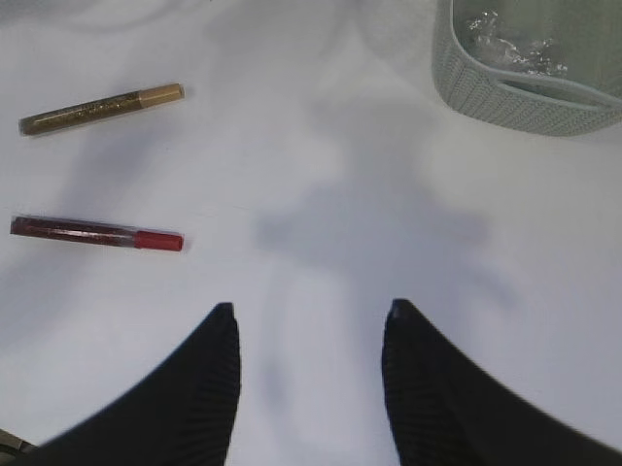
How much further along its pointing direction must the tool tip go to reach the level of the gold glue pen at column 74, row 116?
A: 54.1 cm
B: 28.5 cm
B
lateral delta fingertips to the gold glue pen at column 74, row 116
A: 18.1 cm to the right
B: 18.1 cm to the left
B
